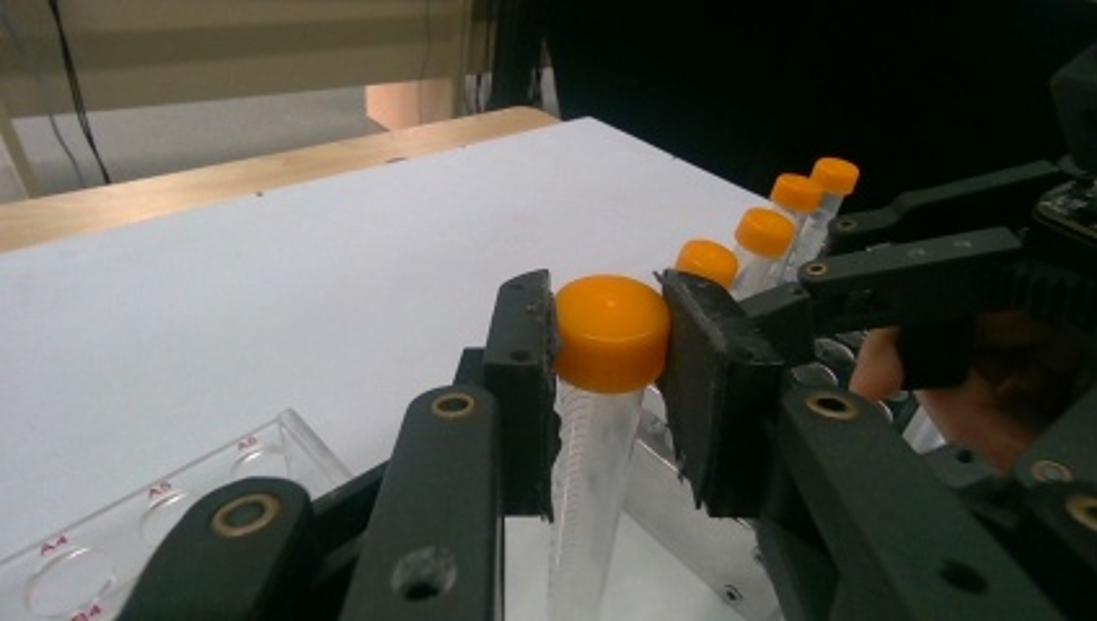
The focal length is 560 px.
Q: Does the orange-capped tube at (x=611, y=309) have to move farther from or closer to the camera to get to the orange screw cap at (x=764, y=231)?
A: farther
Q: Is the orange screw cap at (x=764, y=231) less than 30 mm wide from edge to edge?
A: yep
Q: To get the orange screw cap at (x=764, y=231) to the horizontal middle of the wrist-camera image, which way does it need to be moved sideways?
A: left
